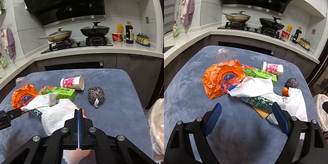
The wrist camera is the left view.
* **the steel scourer at pixel (95, 94) depth value (centimeters):** 27.8
* **closest between the blue table at pixel (119, 115) and the surface at (8, 60):** blue table at pixel (119, 115)
* **the surface at (47, 21) depth estimate (centimeters):** 103.4
* **depth of the surface at (102, 138) (centimeters):** 6.7
* **depth to the surface at (39, 100) (centimeters):** 24.4
* **the surface at (35, 53) depth estimate (centimeters):** 98.9
* **closer one (the surface at (26, 78), the surface at (53, 104)):** surface at (53, 104)
